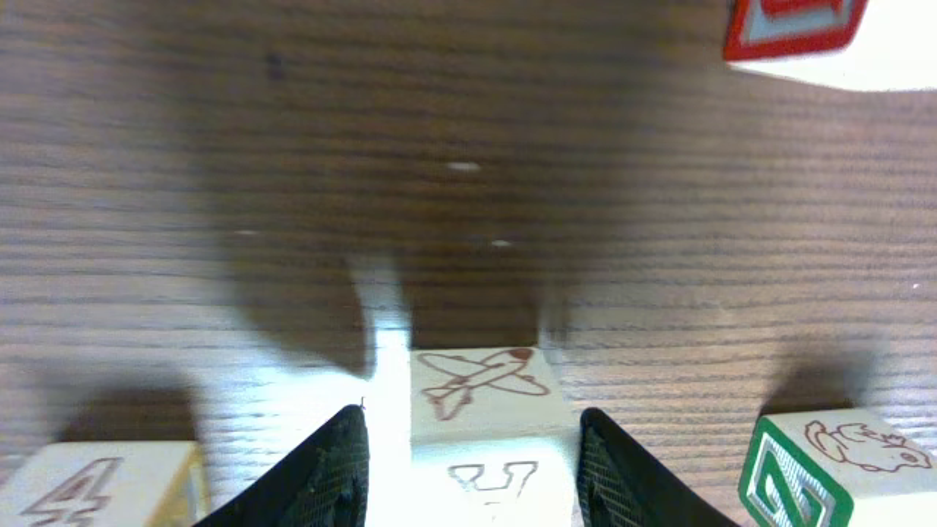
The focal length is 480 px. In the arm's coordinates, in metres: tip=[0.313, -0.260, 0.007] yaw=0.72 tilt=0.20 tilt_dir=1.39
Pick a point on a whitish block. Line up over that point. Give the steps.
Whitish block: pixel (495, 429)
Going straight down, the gripper lands at: (467, 432)
Gap right in the picture ≈ 0.003 m
Gap up in the picture ≈ 0.009 m
Picture right, in the arm's axes = (cos(yaw), sin(yaw)) = (cos(0.72), sin(0.72)) = (0.752, 0.659)
Picture up, in the arm's axes = (-sin(yaw), cos(yaw)) = (-0.659, 0.752)
Move = gap right × picture right + gap up × picture up = 0.003 × (0.752, 0.659) + 0.009 × (-0.659, 0.752) = (-0.004, 0.009) m
Goal = tip + move = (0.313, -0.260) + (-0.004, 0.009) = (0.309, -0.251) m
Distance to move = √((-0.004)² + 0.009²) = 0.010 m
Lined up before moving (within 0.02 m)? 0.010 < 0.02, so yes
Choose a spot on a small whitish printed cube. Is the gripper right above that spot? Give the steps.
Small whitish printed cube: pixel (835, 473)
Going straight down, the gripper lands at: (467, 432)
Gap right in the picture ≈ 0.081 m
Gap up in the picture ≈ -0.014 m
Picture right, in the arm's axes = (cos(yaw), sin(yaw)) = (cos(0.72), sin(0.72)) = (0.752, 0.659)
Picture up, in the arm's axes = (-sin(yaw), cos(yaw)) = (-0.659, 0.752)
Move = gap right × picture right + gap up × picture up = 0.081 × (0.752, 0.659) + (-0.014) × (-0.659, 0.752) = (0.070, 0.043) m
Goal = tip + move = (0.313, -0.260) + (0.070, 0.043) = (0.383, -0.217) m
Distance to move = √(0.070² + 0.043²) = 0.082 m
Lined up (within 0.02 m)? 0.082 ≥ 0.02, so no
